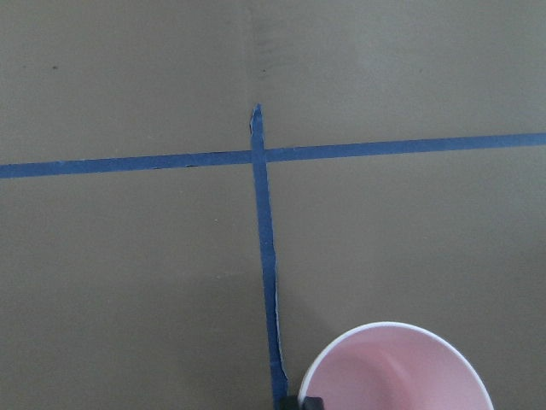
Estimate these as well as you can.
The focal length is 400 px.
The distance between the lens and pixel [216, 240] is 0.262m.
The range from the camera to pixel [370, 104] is 0.300m.
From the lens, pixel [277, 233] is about 0.266m away.
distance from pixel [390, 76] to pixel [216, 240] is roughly 0.184m
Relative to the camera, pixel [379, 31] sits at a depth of 0.321m.
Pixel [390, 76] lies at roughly 0.309m from the camera.
